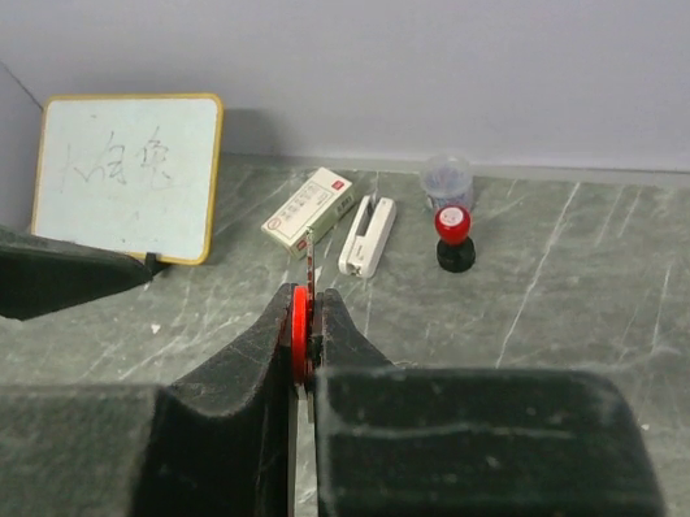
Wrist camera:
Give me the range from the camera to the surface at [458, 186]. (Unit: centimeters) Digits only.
56.5

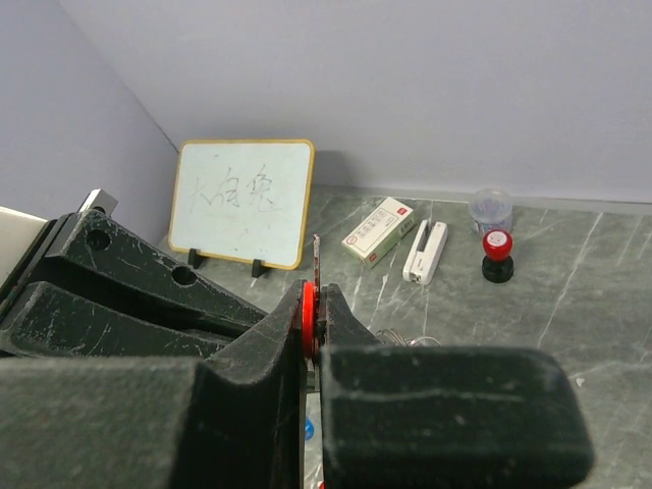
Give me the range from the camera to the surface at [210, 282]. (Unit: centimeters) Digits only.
16.1

